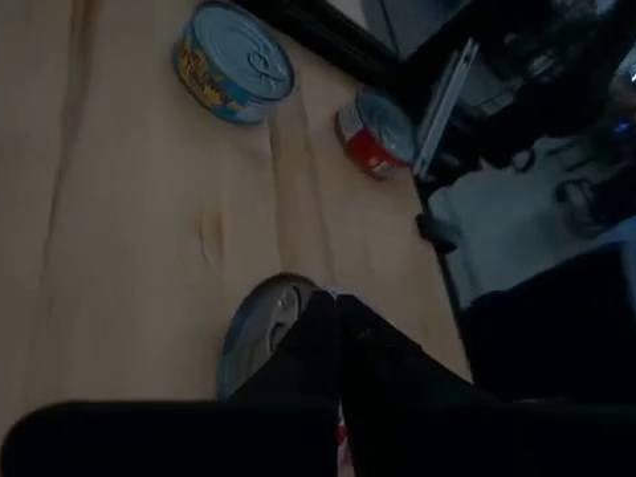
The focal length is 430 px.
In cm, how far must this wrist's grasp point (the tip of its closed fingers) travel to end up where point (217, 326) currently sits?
13.4

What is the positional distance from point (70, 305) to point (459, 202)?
276.2 centimetres

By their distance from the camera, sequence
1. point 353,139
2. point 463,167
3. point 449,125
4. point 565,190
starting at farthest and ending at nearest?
1. point 565,190
2. point 463,167
3. point 449,125
4. point 353,139

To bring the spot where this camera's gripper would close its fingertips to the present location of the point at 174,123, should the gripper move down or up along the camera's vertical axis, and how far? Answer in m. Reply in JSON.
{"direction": "up", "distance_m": 0.093}

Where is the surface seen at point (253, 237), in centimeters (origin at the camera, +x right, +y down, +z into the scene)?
(-4.1, 0.0, 27.2)

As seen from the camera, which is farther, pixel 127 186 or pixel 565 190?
pixel 565 190

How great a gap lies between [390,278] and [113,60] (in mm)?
253

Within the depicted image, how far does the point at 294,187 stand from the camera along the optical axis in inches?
12.71

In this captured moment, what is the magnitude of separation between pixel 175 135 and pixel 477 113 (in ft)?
1.73

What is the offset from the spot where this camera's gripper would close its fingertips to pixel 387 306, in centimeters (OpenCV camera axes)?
(4.7, 3.3, 22.6)

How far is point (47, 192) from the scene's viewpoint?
19.6 centimetres

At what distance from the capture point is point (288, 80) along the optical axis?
32.0 centimetres

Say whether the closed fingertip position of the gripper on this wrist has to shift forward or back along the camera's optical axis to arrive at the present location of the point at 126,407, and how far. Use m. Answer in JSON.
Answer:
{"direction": "back", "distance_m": 0.075}

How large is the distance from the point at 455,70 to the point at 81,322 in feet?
1.43

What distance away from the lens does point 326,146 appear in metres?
0.38

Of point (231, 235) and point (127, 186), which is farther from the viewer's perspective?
point (231, 235)

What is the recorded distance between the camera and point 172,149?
25.9 cm

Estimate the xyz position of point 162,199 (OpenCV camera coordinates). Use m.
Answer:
(-0.088, -0.022, 0.239)

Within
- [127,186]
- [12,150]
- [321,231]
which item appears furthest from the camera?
[321,231]

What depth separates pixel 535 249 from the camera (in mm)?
3320

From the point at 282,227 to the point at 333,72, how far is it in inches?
9.03

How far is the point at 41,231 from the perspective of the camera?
187 mm

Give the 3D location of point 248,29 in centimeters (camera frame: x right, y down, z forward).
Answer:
(-5.1, -15.2, 31.2)

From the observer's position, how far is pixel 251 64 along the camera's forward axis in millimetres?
298

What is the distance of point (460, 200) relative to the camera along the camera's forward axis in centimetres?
277.0

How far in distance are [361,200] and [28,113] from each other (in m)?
0.25

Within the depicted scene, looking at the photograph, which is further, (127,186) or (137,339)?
(127,186)
